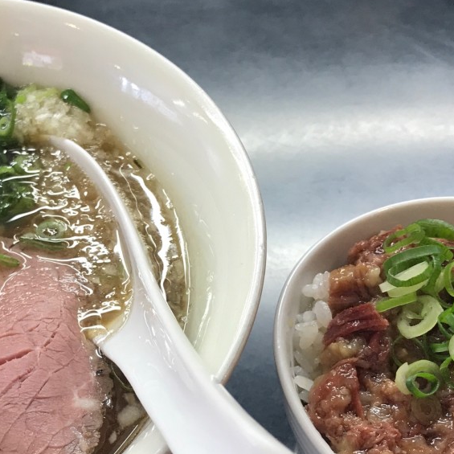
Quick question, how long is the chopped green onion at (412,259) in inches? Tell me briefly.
Roughly 0.9 inches.
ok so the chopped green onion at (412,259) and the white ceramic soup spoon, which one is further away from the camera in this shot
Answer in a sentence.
The chopped green onion sits farther back.
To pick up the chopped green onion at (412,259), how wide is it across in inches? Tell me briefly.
About 0.5 inches, judging by the image.
